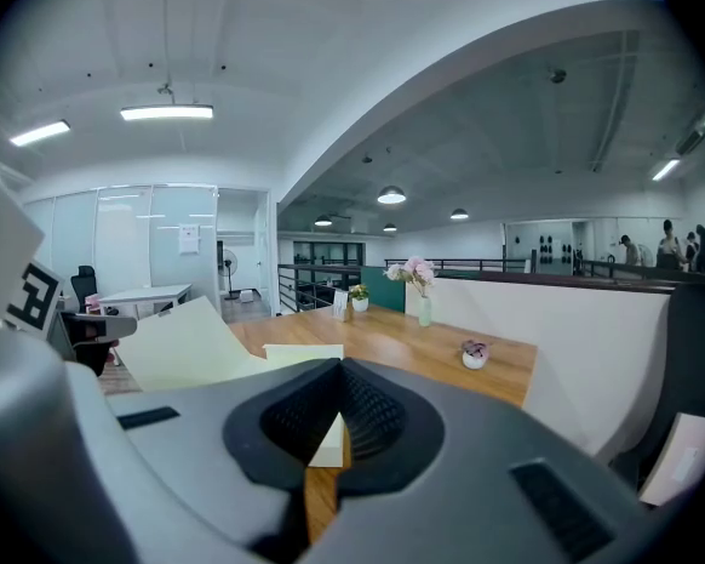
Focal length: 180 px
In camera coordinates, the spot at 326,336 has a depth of 0.70 meters.
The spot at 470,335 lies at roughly 0.62 meters from the camera.
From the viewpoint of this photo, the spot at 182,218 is 2.14 meters away.
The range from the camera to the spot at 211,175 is 2.25 meters.
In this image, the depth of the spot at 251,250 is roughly 4.95 meters.
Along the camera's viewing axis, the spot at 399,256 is 5.31 meters out.
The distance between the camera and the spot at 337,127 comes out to 1.35 meters.
